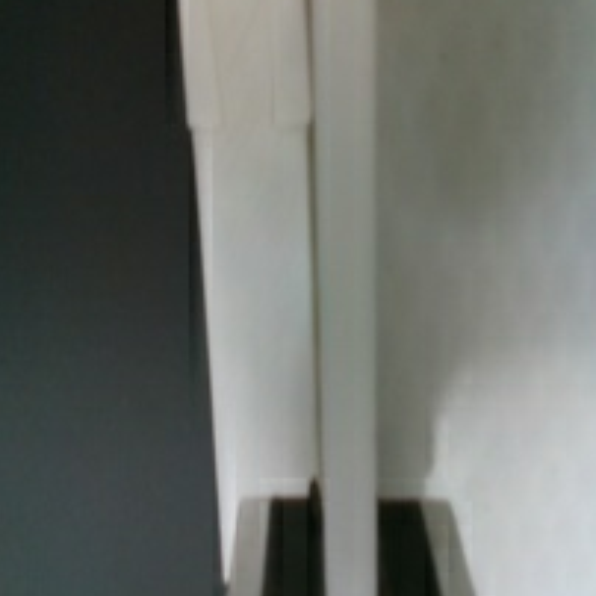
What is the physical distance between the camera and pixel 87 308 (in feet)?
0.435

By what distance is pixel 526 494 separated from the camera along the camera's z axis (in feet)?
0.288

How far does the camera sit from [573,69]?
73 millimetres

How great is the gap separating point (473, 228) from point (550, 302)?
0.015 metres

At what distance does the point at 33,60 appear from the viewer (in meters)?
0.122

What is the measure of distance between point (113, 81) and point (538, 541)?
11.2 centimetres

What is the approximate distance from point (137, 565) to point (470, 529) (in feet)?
0.338

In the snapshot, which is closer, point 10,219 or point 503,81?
point 503,81

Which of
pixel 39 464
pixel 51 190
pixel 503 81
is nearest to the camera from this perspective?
pixel 503 81

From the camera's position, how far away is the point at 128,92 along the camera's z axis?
11.7 cm

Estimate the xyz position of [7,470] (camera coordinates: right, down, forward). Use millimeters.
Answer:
(-93, 31, 152)

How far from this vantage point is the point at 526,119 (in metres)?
0.076

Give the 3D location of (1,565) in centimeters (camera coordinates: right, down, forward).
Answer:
(-10.0, 5.1, 16.1)

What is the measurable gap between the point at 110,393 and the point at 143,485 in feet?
0.059

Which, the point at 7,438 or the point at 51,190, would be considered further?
the point at 7,438

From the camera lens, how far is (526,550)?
0.090 metres

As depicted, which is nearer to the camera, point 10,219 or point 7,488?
point 10,219

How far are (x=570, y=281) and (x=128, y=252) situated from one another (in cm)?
10.4

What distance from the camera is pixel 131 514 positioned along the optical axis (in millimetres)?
144

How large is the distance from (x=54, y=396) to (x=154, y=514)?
0.036 m

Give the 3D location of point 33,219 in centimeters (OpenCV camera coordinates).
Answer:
(-7.3, -1.2, 13.1)

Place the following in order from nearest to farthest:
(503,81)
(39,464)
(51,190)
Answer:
(503,81)
(51,190)
(39,464)

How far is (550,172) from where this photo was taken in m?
0.077
